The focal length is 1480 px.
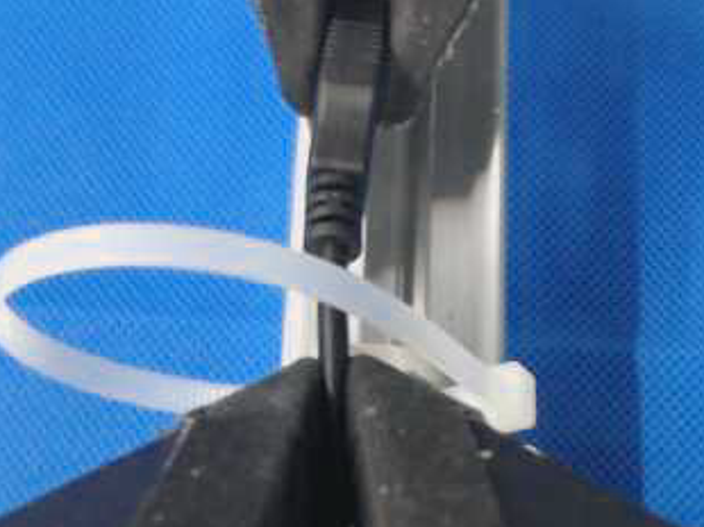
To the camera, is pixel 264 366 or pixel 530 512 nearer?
pixel 530 512

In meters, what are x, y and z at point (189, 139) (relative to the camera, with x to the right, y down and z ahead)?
(-0.026, -0.020, 0.241)

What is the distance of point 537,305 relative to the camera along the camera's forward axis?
226mm

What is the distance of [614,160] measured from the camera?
0.236 m

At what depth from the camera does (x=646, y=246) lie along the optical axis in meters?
0.230

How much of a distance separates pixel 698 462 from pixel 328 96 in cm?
8.1

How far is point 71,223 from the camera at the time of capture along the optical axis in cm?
23.5

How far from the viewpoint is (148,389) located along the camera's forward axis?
0.176m

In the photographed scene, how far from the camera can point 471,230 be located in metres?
0.202

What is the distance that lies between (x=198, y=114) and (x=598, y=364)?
7.7 centimetres

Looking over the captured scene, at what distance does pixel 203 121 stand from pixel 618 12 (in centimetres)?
7.2

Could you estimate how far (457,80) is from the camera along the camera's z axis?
0.701 ft

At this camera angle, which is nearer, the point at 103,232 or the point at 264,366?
the point at 103,232

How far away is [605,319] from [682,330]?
0.012m

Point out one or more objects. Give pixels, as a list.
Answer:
- thin black wire (332,335)

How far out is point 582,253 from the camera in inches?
9.02

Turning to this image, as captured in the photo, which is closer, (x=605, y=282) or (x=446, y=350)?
(x=446, y=350)

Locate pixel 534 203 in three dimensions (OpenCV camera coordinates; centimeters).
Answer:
(2.9, -0.9, 23.3)
